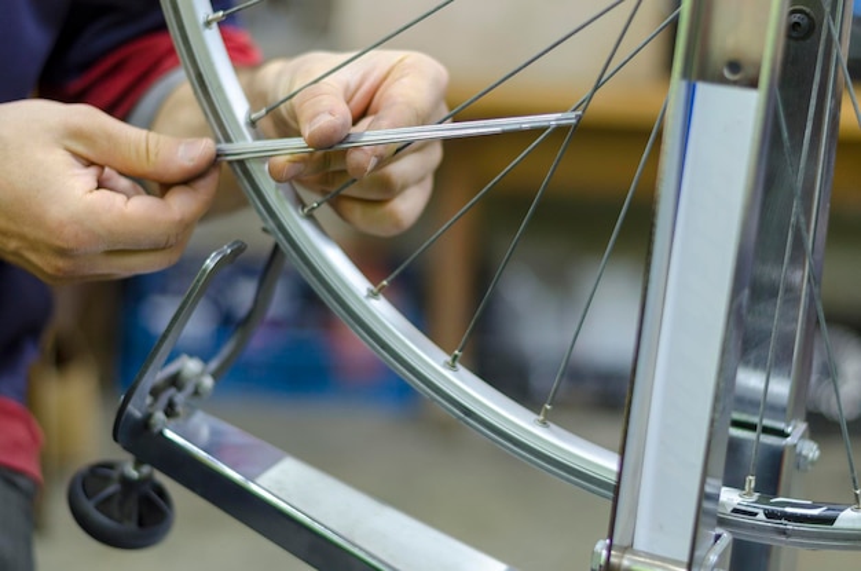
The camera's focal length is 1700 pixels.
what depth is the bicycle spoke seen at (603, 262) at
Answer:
83.2 cm
